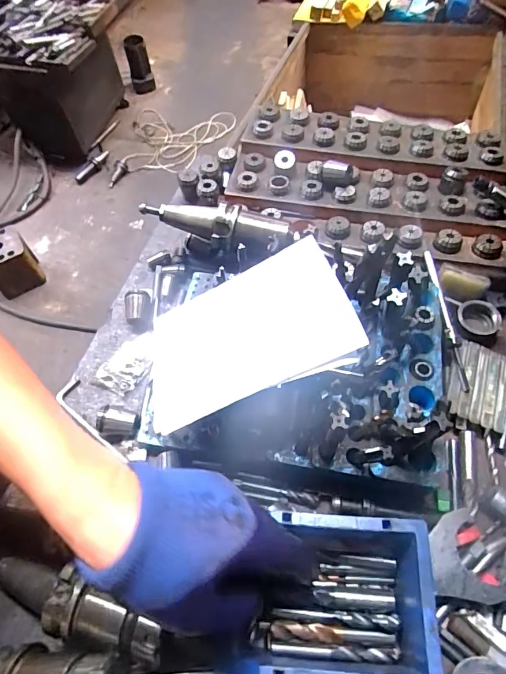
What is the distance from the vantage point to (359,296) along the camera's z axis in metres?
0.476

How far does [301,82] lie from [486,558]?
4.356 ft

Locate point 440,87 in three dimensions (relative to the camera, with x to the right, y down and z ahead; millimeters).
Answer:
(560, -748, 1246)

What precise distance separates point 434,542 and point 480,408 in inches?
5.81

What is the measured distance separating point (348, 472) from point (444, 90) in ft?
4.299

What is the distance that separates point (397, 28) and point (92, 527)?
1449 mm

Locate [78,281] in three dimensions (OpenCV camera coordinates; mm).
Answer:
(-655, -210, 1573)

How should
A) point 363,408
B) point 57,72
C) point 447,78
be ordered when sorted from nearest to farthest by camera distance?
point 363,408, point 447,78, point 57,72

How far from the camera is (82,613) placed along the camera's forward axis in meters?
0.343

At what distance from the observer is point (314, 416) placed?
40.3 centimetres

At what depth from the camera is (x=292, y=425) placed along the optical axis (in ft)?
1.333

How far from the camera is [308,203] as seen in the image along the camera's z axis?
56.2cm

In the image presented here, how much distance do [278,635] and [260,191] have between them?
497 mm

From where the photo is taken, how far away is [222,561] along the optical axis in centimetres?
24.1

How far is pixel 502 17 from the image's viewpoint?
1.084 meters

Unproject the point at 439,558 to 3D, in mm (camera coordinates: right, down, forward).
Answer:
(159, 189, 364)

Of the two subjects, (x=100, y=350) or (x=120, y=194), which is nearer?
(x=100, y=350)

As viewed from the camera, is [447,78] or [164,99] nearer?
[447,78]

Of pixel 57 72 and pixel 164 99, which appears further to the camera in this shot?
pixel 164 99

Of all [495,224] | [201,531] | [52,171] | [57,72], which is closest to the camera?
[201,531]

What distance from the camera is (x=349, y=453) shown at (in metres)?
0.394

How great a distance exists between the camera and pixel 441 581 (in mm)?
354

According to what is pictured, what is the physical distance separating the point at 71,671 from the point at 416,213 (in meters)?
0.577
